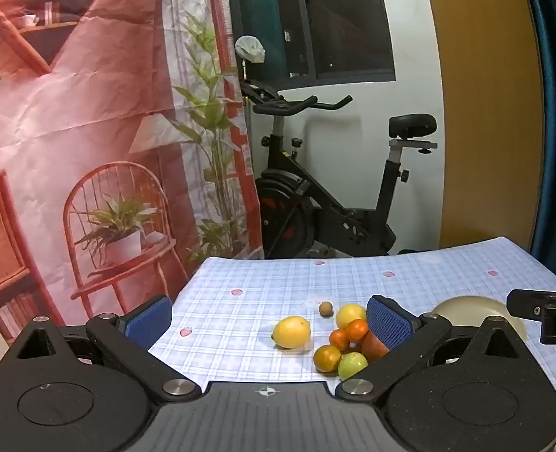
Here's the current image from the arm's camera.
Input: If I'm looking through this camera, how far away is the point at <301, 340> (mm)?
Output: 476
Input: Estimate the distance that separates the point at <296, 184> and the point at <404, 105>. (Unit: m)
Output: 0.670
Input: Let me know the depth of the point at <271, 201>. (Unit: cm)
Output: 155.1
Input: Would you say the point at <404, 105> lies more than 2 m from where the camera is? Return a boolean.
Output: false
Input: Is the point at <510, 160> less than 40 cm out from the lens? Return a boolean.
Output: false
